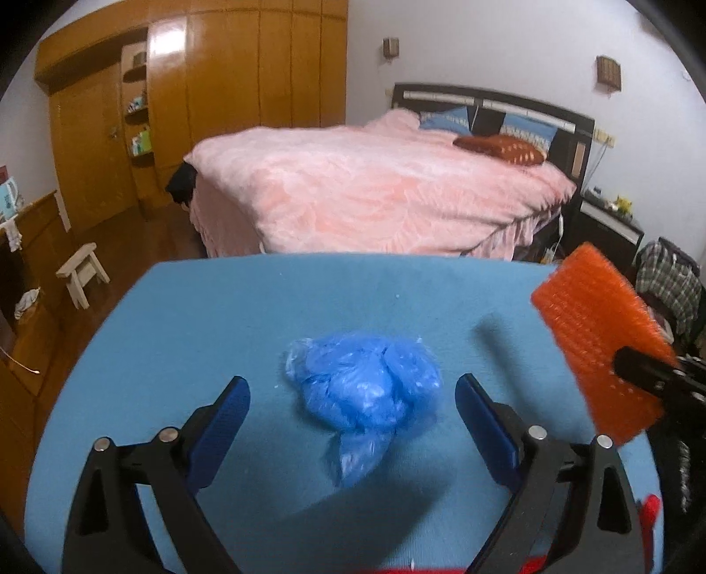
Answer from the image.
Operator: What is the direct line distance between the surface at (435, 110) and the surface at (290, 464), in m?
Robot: 2.64 m
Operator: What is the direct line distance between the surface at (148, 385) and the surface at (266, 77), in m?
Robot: 3.12 m
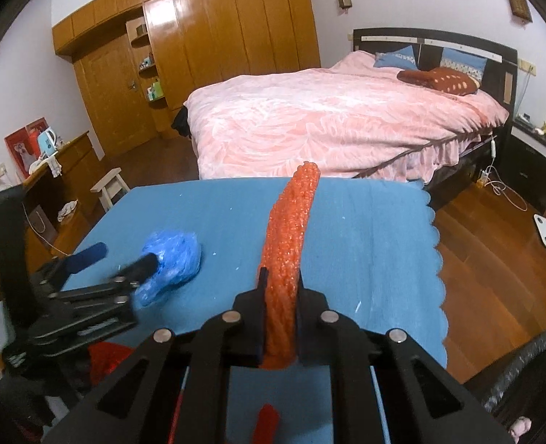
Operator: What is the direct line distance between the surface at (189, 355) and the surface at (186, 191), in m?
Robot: 0.35 m
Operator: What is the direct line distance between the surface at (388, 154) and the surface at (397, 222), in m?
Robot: 0.38 m
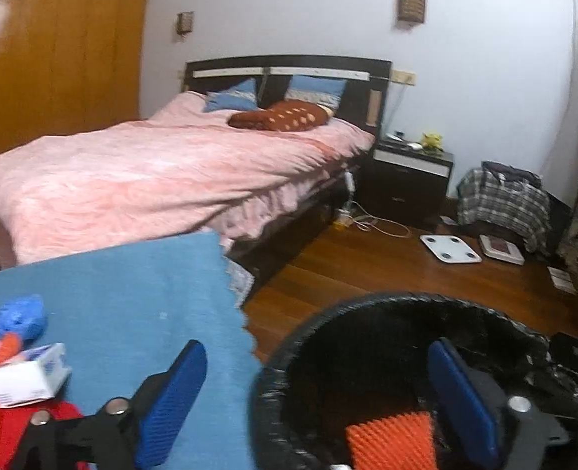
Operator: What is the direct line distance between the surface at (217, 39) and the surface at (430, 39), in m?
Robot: 1.83 m
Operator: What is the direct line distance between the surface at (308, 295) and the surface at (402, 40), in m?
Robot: 1.80 m
